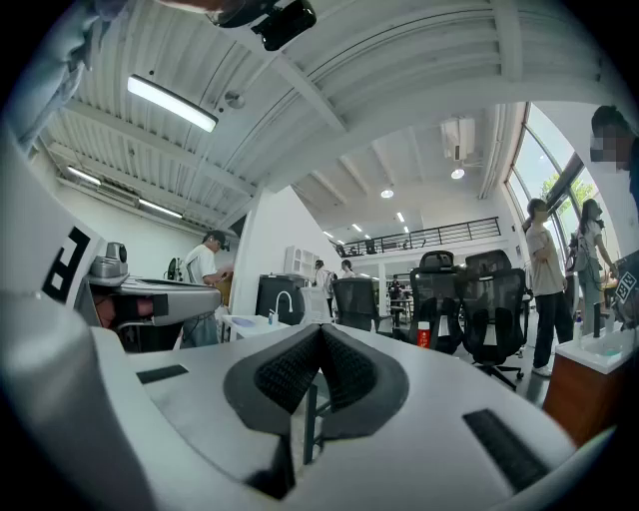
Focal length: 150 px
| pixel of the red bottle | [422, 337] |
